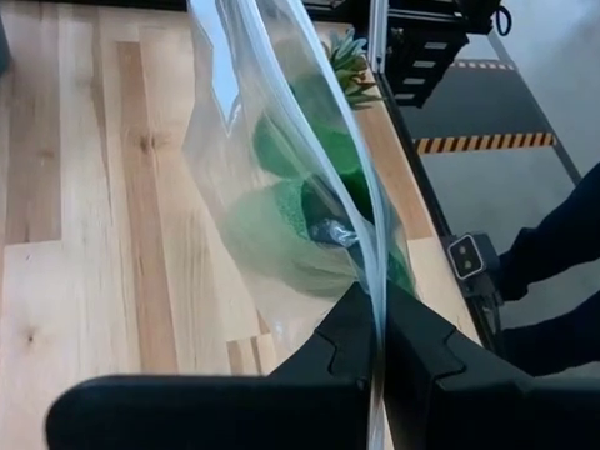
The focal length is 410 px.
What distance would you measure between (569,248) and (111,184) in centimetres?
97.2

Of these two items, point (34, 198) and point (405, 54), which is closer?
point (34, 198)

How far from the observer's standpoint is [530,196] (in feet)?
5.392

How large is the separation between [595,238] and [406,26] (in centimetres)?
62.3

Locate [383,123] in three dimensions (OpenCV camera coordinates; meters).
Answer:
(0.120, -0.146, 0.573)

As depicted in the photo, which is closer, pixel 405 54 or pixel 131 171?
pixel 131 171

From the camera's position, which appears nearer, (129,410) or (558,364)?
(129,410)

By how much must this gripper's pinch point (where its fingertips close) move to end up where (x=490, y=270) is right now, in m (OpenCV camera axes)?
(0.198, 0.032, 0.336)

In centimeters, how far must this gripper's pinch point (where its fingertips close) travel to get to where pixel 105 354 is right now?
33.3

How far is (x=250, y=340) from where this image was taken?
0.396 meters

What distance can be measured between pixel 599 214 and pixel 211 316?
0.839 m

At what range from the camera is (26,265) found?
0.388 meters

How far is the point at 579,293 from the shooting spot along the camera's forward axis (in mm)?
1409

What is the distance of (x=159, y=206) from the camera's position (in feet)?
1.449

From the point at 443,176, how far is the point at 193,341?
1.409 m

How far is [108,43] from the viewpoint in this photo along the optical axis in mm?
532

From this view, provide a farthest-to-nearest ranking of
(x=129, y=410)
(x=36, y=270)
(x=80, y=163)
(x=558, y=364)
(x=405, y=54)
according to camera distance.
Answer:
(x=558, y=364) > (x=405, y=54) > (x=80, y=163) > (x=36, y=270) > (x=129, y=410)

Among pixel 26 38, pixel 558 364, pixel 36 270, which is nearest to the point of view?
pixel 36 270

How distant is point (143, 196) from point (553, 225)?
938 mm

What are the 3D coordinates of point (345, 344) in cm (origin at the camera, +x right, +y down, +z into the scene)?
(0.8, 2.0, 6.8)

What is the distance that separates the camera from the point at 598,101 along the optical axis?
2.028 metres

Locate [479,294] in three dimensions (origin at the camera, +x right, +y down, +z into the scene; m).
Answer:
(0.208, 0.080, 0.449)

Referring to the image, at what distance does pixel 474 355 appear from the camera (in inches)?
2.44

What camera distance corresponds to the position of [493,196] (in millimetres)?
1596

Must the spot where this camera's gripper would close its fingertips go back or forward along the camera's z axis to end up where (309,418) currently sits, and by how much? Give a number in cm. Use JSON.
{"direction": "back", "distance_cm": 7.3}

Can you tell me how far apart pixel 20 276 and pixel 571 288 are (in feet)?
5.384

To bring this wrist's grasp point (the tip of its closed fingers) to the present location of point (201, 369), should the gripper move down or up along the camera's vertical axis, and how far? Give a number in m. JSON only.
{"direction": "down", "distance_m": 0.111}
